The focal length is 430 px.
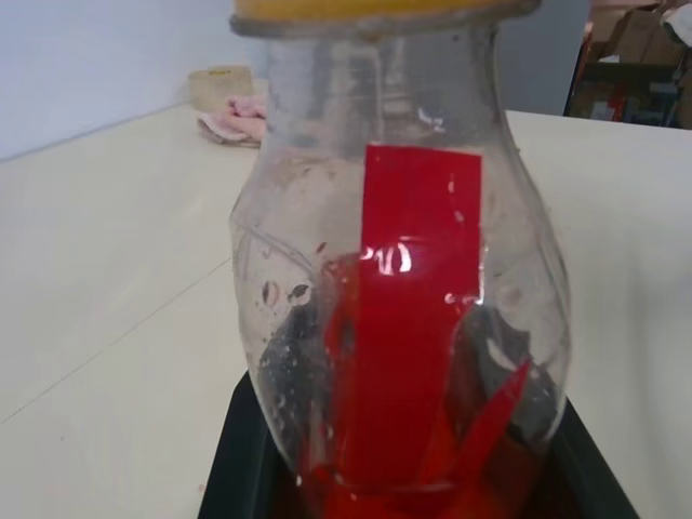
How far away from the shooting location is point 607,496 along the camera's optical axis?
6.1 cm

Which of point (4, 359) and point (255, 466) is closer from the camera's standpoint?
point (255, 466)

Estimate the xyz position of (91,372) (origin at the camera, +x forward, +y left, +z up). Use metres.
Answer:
(0.258, 0.156, -0.068)

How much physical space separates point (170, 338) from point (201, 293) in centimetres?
4.6

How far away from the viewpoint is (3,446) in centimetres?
22.0

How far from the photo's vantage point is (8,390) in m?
0.25

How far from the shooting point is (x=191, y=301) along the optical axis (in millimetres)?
308

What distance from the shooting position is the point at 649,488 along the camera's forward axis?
0.627 ft

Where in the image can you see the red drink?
(433, 455)

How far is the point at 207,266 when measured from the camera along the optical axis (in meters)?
0.34

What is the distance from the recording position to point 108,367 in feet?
0.86

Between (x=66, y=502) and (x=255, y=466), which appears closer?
(x=255, y=466)

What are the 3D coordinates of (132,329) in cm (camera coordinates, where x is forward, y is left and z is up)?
(28.9, 14.5, -4.6)

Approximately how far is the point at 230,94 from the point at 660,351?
61.7 centimetres

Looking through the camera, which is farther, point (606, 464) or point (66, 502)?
point (66, 502)

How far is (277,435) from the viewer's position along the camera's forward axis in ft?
0.20

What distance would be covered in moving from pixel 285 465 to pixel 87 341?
0.28 m
